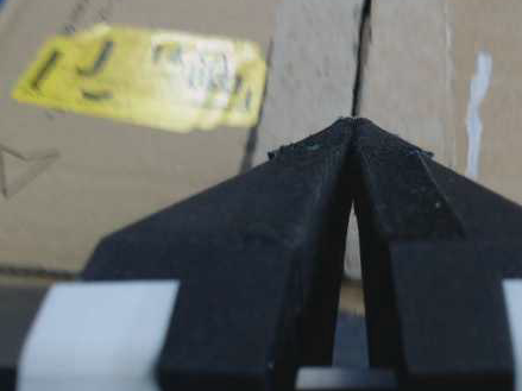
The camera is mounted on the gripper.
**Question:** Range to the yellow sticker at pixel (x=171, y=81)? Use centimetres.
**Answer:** Roughly 21.1 cm.

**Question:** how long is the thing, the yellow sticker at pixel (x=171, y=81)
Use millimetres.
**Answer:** Roughly 65 mm.

